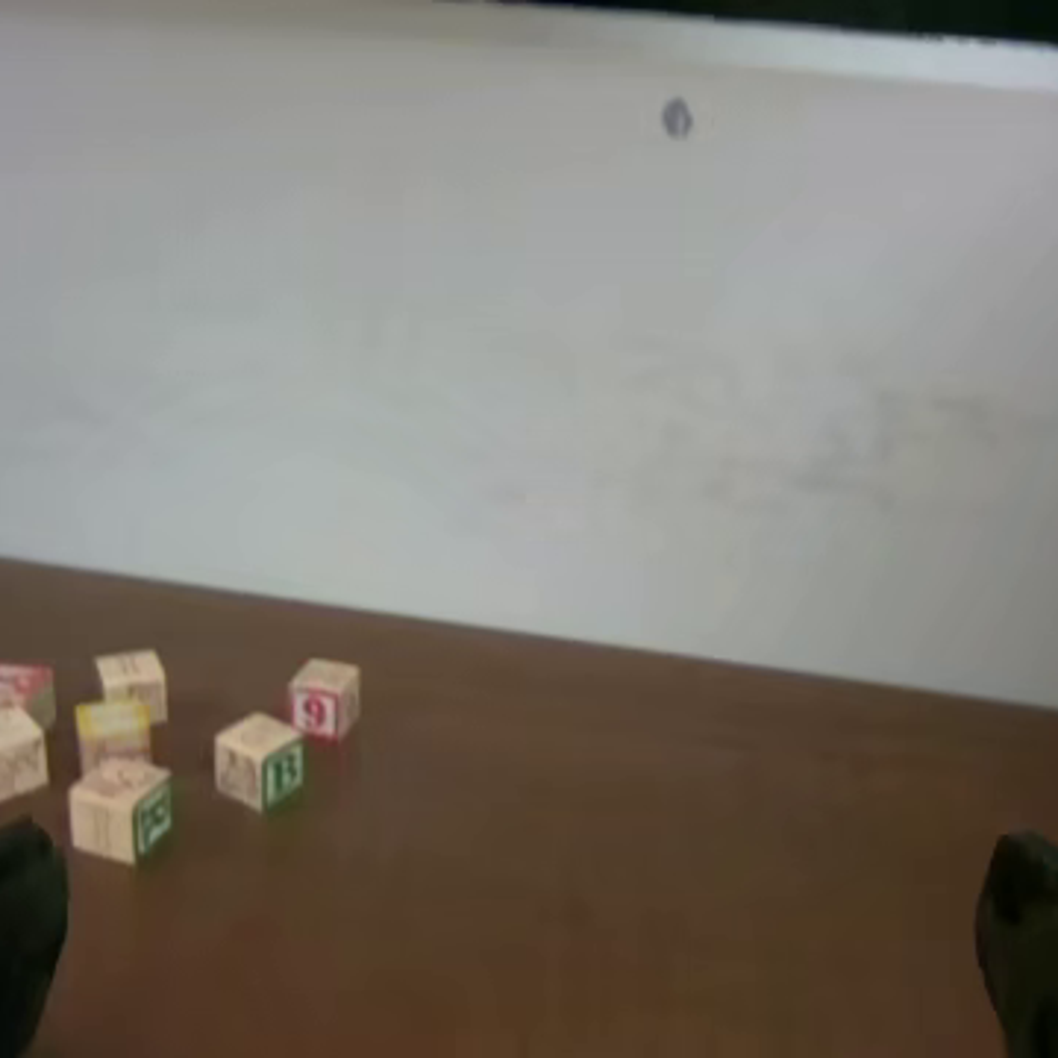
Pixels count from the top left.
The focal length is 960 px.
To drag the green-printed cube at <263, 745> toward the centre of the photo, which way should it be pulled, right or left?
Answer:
Right
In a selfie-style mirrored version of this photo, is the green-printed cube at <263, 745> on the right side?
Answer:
Yes
